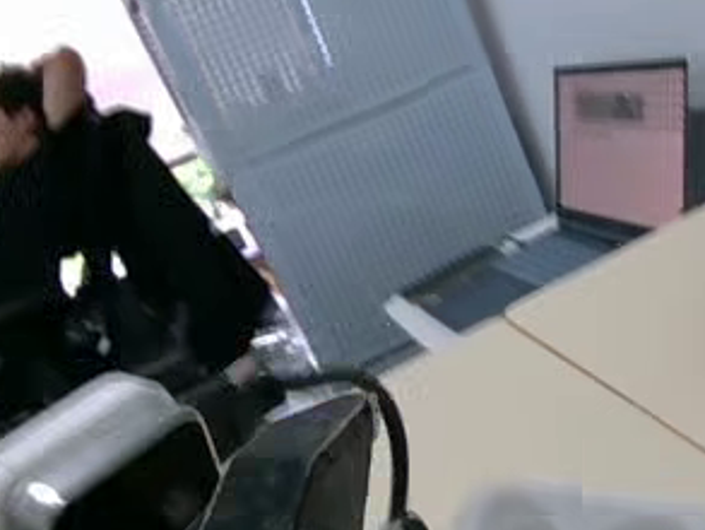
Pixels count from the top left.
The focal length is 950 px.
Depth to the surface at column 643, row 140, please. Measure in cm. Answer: 114.0
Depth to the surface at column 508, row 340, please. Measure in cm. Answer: 72.7
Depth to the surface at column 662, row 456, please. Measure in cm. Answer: 49.5
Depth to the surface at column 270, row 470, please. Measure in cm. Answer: 7.9
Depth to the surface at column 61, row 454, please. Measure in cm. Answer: 21.2
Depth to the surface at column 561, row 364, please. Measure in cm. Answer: 64.6
